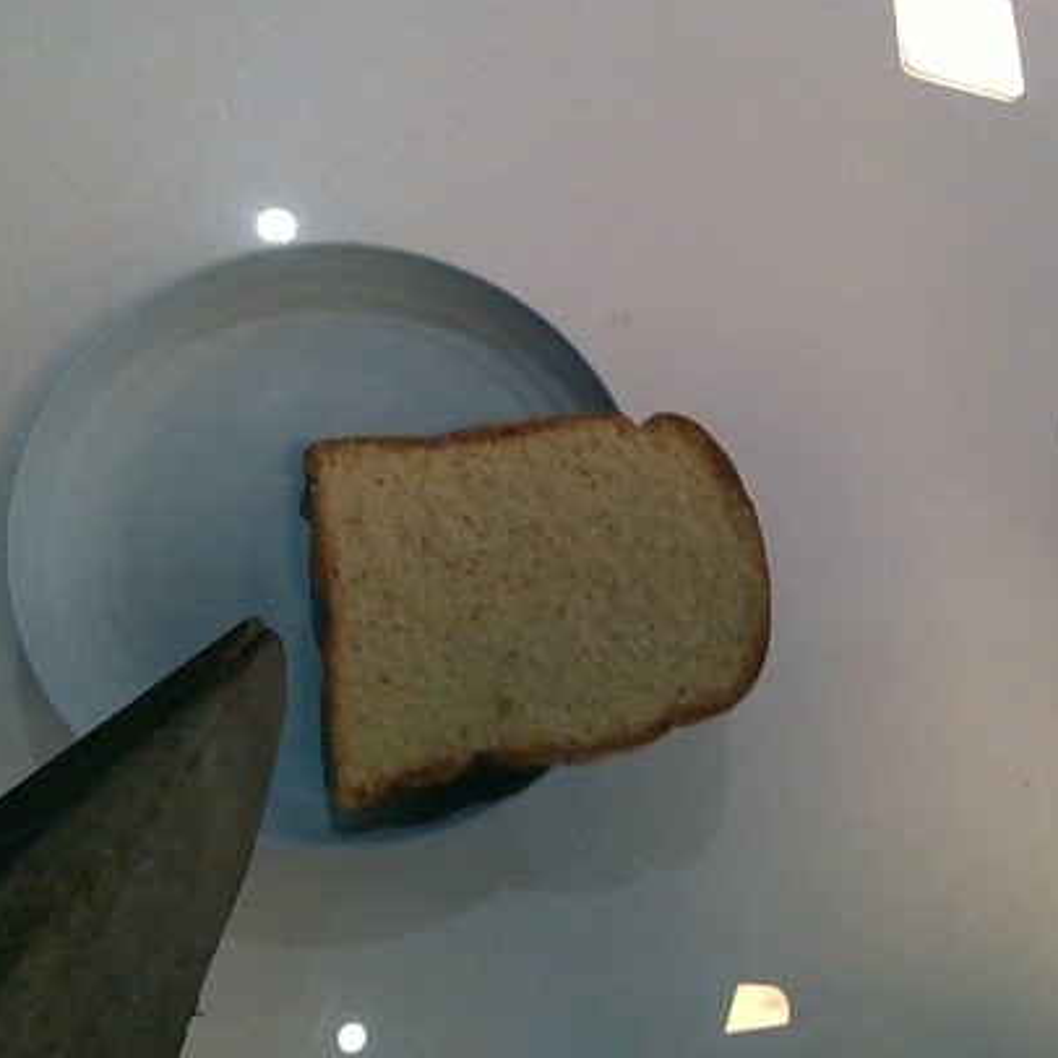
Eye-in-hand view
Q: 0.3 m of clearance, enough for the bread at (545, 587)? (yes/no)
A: Yes
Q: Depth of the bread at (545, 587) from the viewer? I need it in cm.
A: 31.7 cm
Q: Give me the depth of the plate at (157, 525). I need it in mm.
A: 322 mm
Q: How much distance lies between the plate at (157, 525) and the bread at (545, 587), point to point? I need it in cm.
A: 12.3 cm
